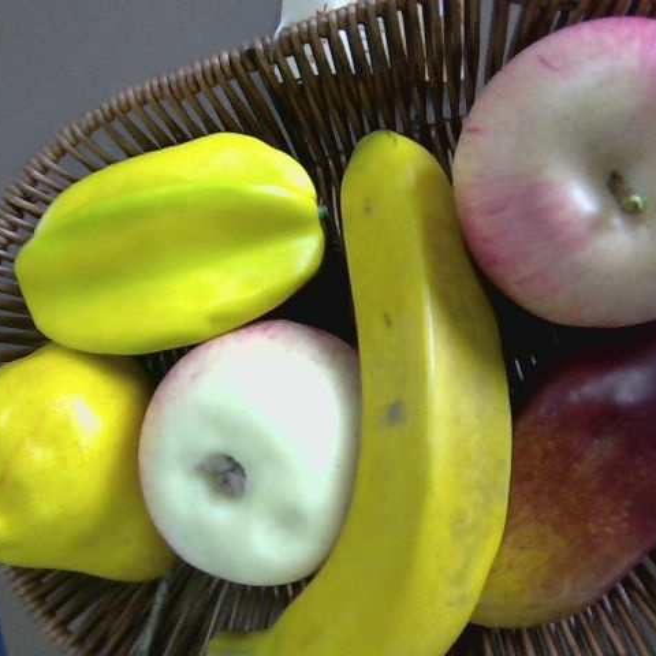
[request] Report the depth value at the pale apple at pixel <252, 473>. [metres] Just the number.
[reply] 0.174
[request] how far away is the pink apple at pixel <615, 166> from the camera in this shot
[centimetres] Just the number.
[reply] 15.2
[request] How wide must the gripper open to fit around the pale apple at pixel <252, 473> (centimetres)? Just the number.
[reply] 6.4
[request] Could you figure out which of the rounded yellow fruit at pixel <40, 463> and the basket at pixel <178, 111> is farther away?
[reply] basket
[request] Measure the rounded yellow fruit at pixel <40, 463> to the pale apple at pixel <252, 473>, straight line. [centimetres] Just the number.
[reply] 6.3
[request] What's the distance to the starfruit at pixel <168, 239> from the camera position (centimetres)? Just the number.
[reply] 18.6
